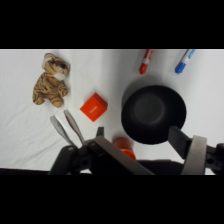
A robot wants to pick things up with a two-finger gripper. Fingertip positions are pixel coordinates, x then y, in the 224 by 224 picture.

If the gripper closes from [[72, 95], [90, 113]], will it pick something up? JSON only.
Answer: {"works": false, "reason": "finger_hits_object"}

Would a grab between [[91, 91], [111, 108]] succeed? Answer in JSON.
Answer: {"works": true}

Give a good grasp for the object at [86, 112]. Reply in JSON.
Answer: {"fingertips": [[85, 97], [101, 116]]}

